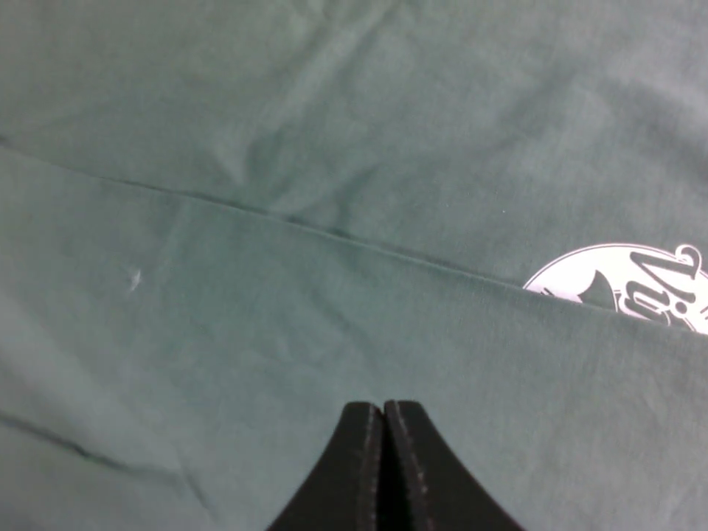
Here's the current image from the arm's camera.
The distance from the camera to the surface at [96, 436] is 0.23m.
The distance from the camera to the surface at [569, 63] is 0.25m.
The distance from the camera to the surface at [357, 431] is 0.10m.
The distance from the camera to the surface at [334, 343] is 0.23m.
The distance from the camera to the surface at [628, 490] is 0.21m.
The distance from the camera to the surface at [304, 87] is 0.26m.
